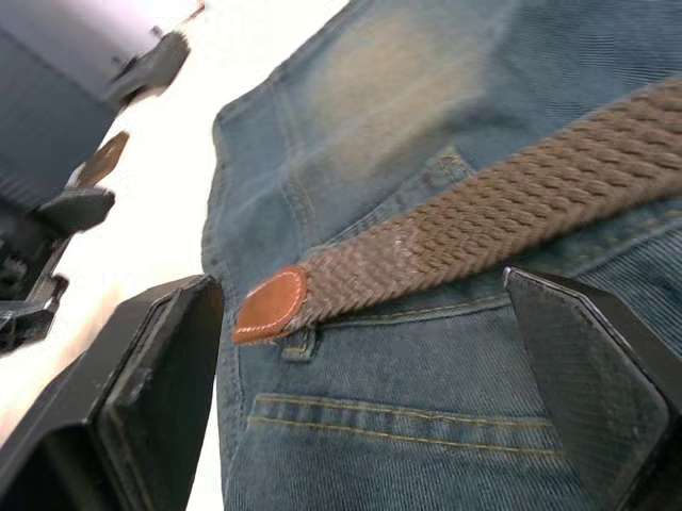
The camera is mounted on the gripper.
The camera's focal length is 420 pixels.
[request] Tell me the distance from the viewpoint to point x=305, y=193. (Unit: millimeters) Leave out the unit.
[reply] 237
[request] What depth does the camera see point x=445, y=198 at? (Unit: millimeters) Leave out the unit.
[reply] 149
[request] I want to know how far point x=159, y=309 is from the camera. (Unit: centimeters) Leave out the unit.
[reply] 7.3
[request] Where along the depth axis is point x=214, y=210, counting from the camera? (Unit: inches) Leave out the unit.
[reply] 12.5
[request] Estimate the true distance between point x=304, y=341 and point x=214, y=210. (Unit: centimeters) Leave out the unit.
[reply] 18.0
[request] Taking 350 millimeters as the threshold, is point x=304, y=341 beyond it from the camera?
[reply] no
